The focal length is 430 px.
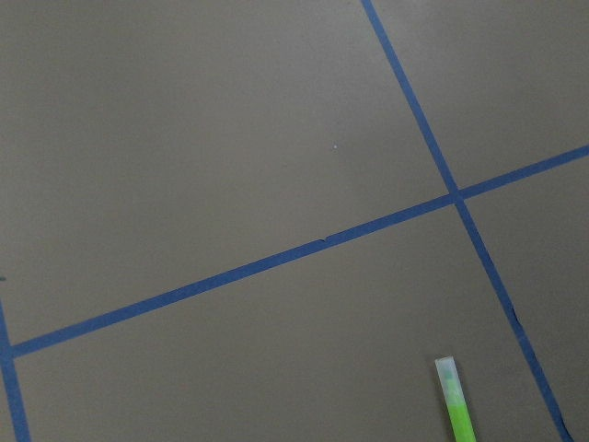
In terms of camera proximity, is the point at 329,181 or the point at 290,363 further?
the point at 329,181

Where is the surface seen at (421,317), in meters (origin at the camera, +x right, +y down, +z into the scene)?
(0.112, 0.083, 0.374)

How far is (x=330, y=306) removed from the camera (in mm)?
368

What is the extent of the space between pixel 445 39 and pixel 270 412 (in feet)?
1.31

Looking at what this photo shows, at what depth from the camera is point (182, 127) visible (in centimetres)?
39.2

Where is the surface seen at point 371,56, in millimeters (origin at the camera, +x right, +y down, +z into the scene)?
(77, -167, 430)

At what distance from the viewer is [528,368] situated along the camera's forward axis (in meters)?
0.37

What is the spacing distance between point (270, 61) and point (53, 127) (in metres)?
0.21

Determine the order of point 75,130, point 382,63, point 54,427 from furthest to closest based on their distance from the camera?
point 382,63
point 75,130
point 54,427

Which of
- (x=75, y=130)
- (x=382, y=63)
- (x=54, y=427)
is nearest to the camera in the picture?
(x=54, y=427)

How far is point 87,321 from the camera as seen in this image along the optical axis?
1.133 feet

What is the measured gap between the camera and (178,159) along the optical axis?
1.260 feet

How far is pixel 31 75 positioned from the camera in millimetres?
388

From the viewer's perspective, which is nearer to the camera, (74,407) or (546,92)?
(74,407)

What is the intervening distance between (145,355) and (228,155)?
0.18 m

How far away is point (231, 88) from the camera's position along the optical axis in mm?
406

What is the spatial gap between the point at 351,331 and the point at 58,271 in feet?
0.82

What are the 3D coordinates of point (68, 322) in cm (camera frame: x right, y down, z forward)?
(-18.2, 8.1, 34.4)

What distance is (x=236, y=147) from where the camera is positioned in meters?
0.39

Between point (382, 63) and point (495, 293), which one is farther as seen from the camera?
point (382, 63)

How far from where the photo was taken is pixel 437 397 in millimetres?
360

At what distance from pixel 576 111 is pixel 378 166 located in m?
0.22

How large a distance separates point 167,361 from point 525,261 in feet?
1.08
